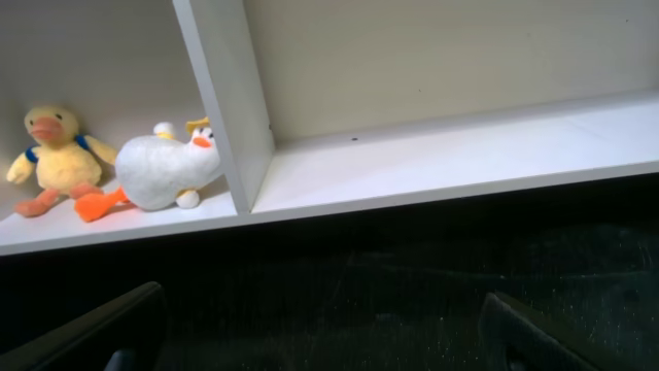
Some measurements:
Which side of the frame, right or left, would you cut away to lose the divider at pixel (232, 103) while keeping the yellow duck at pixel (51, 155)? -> right
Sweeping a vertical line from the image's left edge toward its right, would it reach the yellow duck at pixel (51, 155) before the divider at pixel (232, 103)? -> yes
